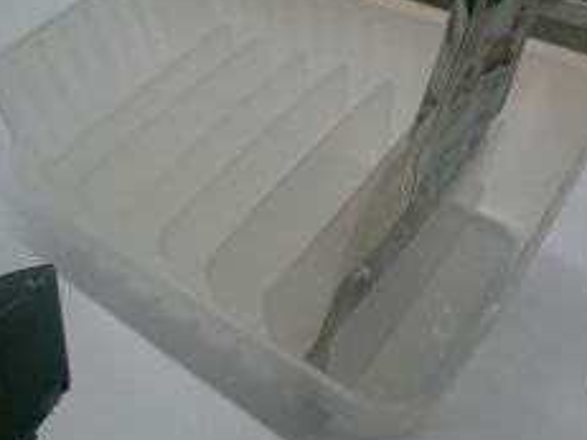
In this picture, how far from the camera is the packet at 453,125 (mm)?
185 mm

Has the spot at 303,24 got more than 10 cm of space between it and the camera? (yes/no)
yes

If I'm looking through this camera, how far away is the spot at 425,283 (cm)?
25.4 cm

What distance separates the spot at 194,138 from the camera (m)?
0.261 m

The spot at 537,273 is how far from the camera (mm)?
254 mm

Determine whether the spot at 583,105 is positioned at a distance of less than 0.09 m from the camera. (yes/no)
no

